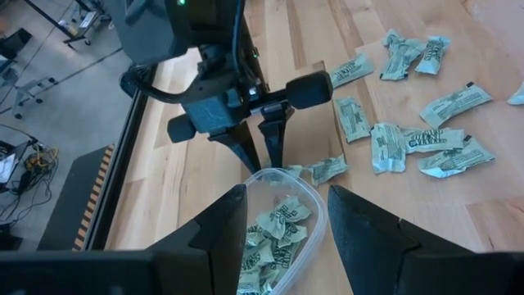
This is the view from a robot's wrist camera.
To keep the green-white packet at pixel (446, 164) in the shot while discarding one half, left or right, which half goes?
left
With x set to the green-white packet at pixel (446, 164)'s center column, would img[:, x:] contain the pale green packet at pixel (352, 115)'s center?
no
